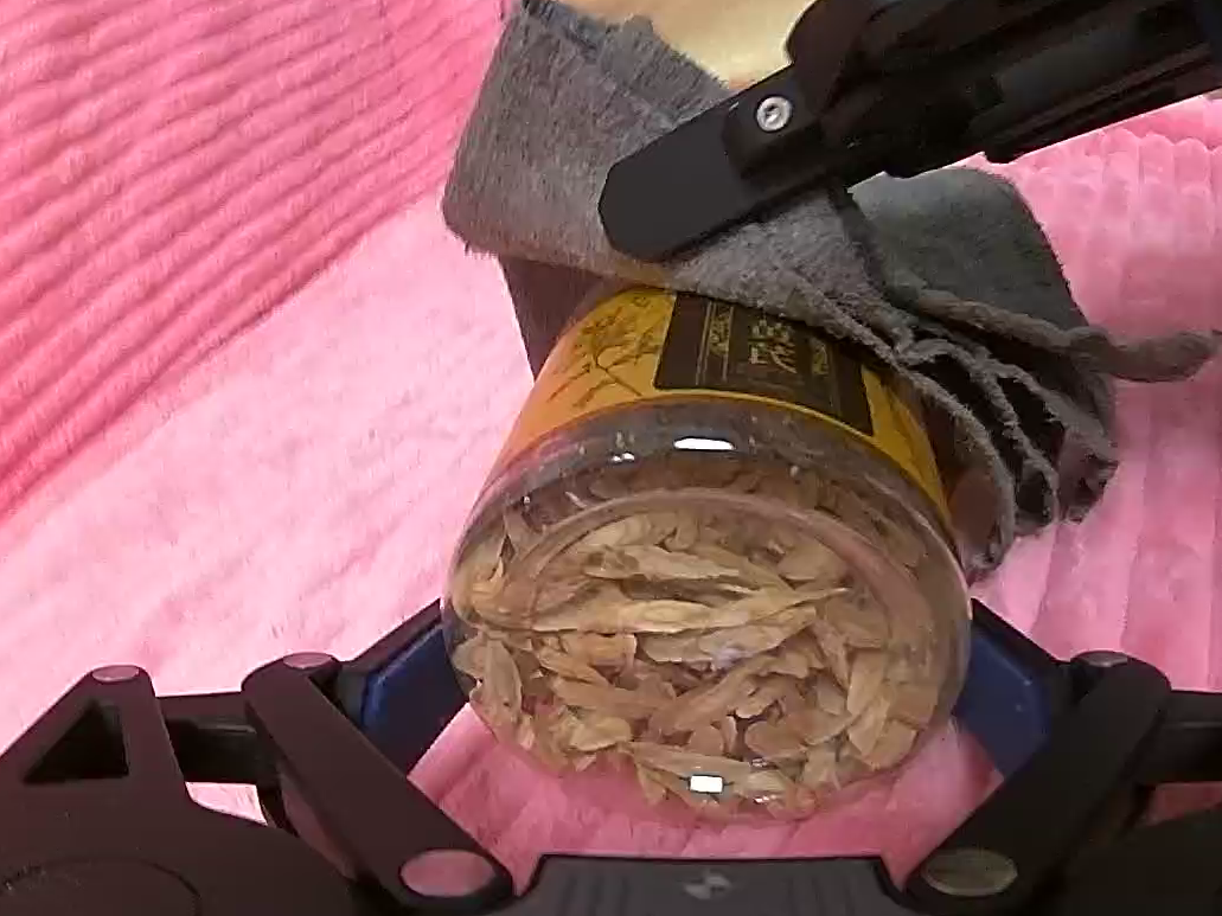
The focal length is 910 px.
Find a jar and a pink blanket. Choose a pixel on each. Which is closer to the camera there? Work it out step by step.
Jar: pixel (707, 588), depth: about 11.2 cm
Pink blanket: pixel (133, 353), depth: about 40.0 cm
Compare the depths: 11.2 < 40.0
Closer to the camera: jar
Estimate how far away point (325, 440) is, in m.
0.318
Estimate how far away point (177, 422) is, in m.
0.361
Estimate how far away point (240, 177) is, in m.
0.454
